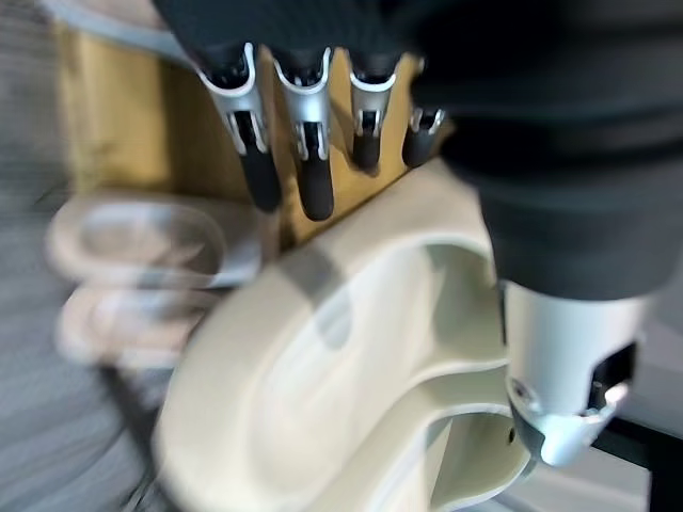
### Given pixel (x=303, y=146) and pixel (x=301, y=49), return the one farther from the camera. Answer in JSON.
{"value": "pixel (x=303, y=146)"}

### What's the depth of pixel (x=456, y=174) in this frame (millimetres)? Roughly is fine. Answer in JSON.
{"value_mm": 68}

### Compute the depth of pixel (x=194, y=436) in camera coordinates. (in millimetres) Roughly is fine. Answer in JSON.
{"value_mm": 128}

### Find the depth of pixel (x=542, y=304). (in millimetres) Roughly is fine. Answer in JSON.
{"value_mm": 73}

### which of pixel (x=48, y=377) and pixel (x=258, y=338) does the camera see from farther away
Answer in JSON.
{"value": "pixel (x=48, y=377)"}

### Measure the straight-line distance from pixel (x=303, y=146) to pixel (x=48, y=377). (in millimetres) Roughly is fine. Answer in JSON.
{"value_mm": 756}

### need distance pixel (x=456, y=174) to pixel (x=258, y=338)
(in millimetres) Roughly is fine. Answer in JSON.
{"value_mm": 102}

